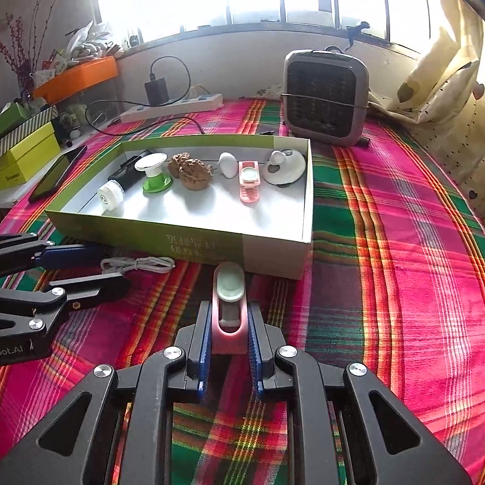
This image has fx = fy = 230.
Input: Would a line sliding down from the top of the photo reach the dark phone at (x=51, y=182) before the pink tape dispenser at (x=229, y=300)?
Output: yes
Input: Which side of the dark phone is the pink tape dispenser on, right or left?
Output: right
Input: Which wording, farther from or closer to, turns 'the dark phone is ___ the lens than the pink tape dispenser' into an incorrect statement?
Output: closer to
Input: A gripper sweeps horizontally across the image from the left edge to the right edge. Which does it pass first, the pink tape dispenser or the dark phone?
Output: the dark phone
